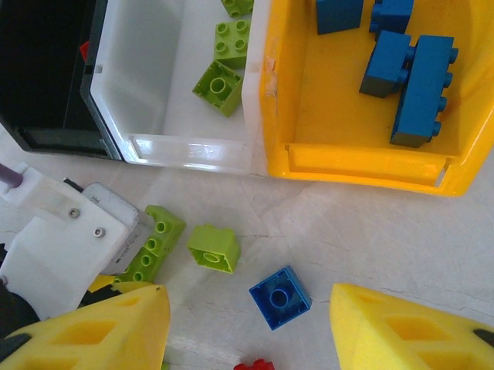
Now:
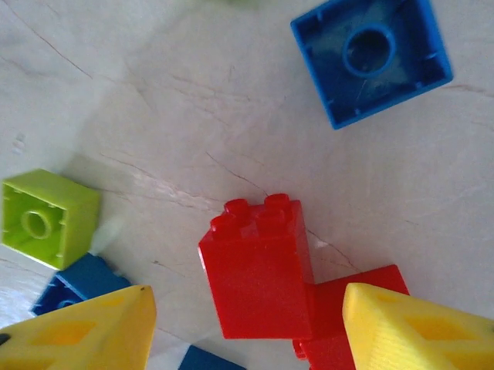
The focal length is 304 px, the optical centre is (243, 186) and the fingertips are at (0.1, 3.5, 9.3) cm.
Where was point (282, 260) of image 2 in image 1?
out of view
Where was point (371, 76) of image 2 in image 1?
[282, 308]
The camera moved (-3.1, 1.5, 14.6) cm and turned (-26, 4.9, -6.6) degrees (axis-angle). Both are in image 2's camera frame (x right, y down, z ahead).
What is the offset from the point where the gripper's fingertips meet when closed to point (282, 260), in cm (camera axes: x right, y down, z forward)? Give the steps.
In image 1: out of view, so can't triangulate
Depth ≈ 9.4 cm
Right of the camera = (x - centre x) × depth / focal length = (282 - 243) × 9.4 / 304 = 1.2 cm
Down from the camera = (y - centre y) × depth / focal length = (260 - 186) × 9.4 / 304 = 2.3 cm
Offset = (right, down, depth) - fingertips = (1.2, 2.3, 9.4) - (0.1, 3.5, 9.3) = (1.1, -1.2, 0.1) cm
Is that point where the fingertips would close? maybe
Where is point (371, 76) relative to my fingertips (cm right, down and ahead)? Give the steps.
In image 1: (282, 308)
Lens distortion: small
With the camera's turn undone = (282, 308) rotated by (26, -4.9, 6.6) degrees = (248, 166)
Shift in x = 248 - 371 = -123 px
Pixels from centre = 248 - 243 = 5 px
Depth = (focal length × move right - pixels from centre × move ahead) / shift = (304 × (-3.1) - 5 × 14.6) / (-123) = (-942.4 - 73) / (-123) = -1015.4 / (-123) = 8.3 cm
Right of the camera = (x - centre x) × depth / focal length = (371 - 243) × 8.3 / 304 = 3.5 cm
Down from the camera = (y - centre y) × depth / focal length = (76 - 186) × 8.3 / 304 = -3.0 cm
Offset = (right, down, depth) - fingertips = (3.5, -3.0, 8.3) - (0.1, 3.5, 9.3) = (3.4, -6.5, -1.0) cm
Is that point where the fingertips would close? no
